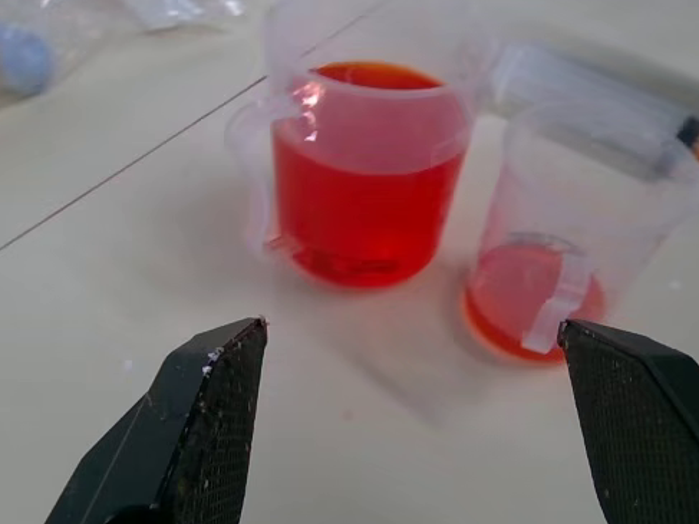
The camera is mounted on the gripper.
If I'm looking through this camera, how far away is the spot at pixel x=681, y=481? No need to be exact. Don't use digits. -> Six centimetres
nearer the camera? the spot at pixel x=353, y=69 or the spot at pixel x=573, y=332 -> The spot at pixel x=573, y=332
Range to the spot at pixel x=289, y=305? No need to be exact. Don't use digits. -> Twenty-six centimetres
Using depth, how far is the spot at pixel x=573, y=332 from the spot at pixel x=289, y=305? No need to be exact. Don't use digits. -> Eighteen centimetres
